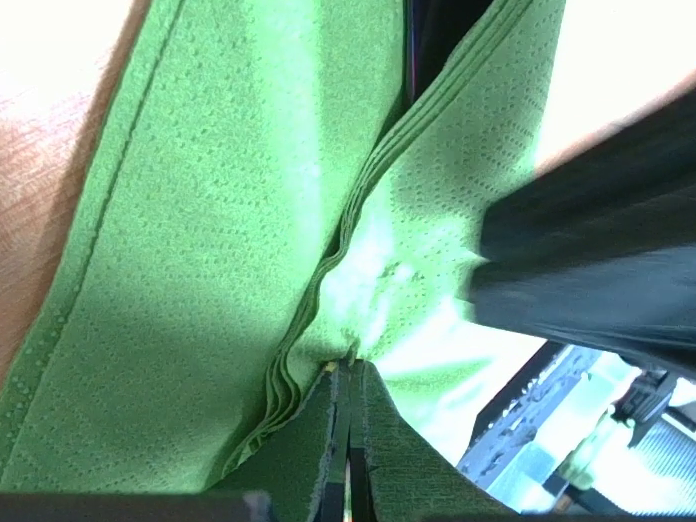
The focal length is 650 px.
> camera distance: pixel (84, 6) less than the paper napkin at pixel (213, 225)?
yes
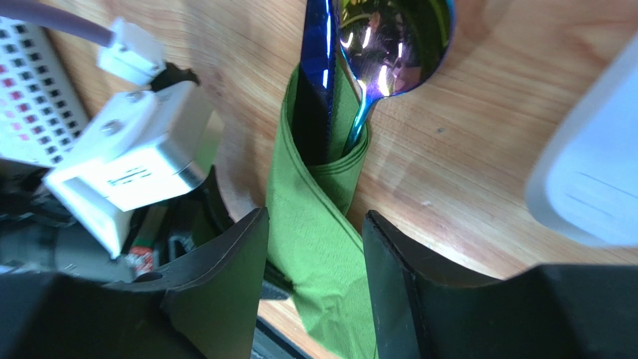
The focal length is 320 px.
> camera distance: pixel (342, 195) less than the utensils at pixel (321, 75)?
no
